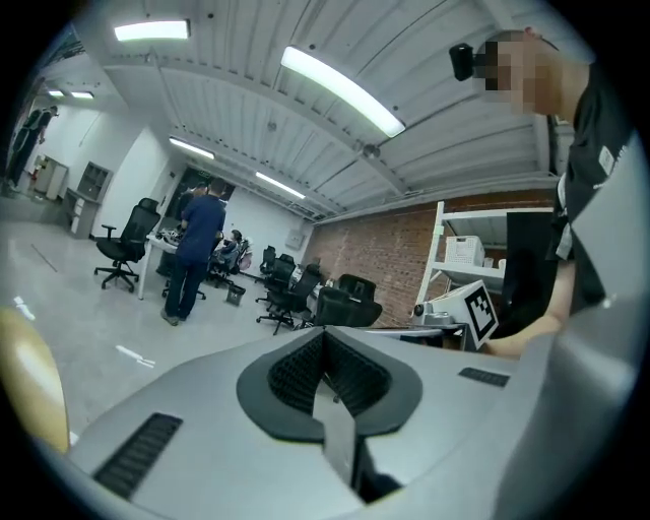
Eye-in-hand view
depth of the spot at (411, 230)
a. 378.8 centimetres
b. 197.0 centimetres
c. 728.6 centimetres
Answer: b
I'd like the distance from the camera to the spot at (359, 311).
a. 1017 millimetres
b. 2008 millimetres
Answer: a
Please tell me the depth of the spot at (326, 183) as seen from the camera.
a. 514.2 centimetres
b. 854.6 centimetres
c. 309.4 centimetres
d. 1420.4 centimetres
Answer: c
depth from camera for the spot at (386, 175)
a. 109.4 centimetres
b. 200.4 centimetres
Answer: b
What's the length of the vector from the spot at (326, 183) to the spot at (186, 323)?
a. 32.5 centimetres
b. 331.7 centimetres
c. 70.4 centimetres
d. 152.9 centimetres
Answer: b
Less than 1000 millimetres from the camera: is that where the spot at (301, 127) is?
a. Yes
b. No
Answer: b
